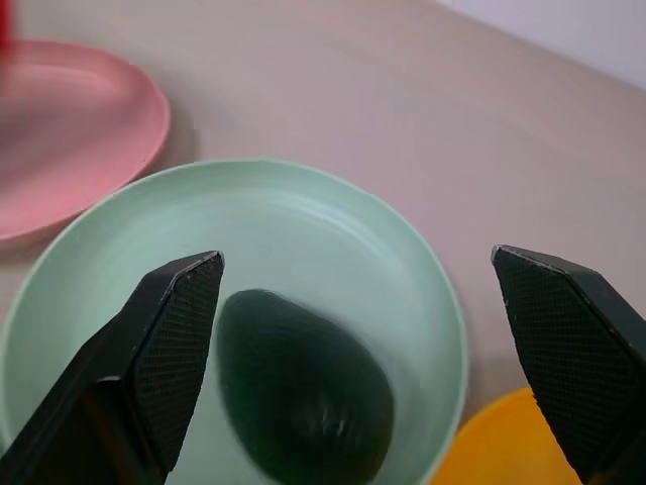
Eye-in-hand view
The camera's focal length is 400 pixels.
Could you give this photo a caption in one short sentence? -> A dark, avocado-shaped object rests on a plate in front of a gripper.
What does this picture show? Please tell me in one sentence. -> It shows a close view of a table with several coloured dishes, one holding a dark green avocado-like object, with two black gripper fingers reaching in from the bottom and sides.
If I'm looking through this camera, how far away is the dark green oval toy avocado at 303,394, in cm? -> 12.8 cm
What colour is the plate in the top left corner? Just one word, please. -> Pink
